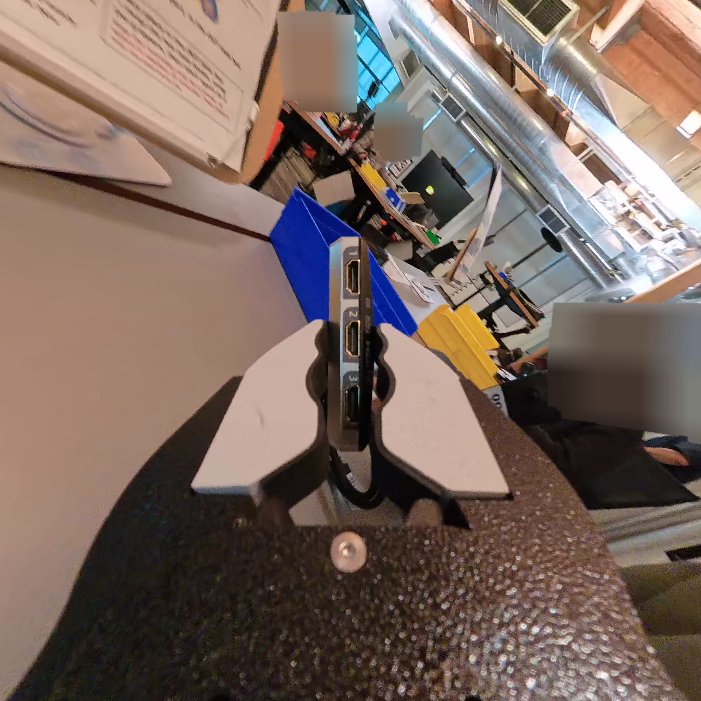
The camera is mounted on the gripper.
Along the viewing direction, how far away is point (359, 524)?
32.1 centimeters
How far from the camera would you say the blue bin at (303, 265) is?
49.9 centimeters
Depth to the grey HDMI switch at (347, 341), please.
12.1 centimeters
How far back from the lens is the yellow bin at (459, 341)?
83.6 centimeters
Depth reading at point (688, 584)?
29.2 centimeters
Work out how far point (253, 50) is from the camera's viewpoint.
32.6 centimeters
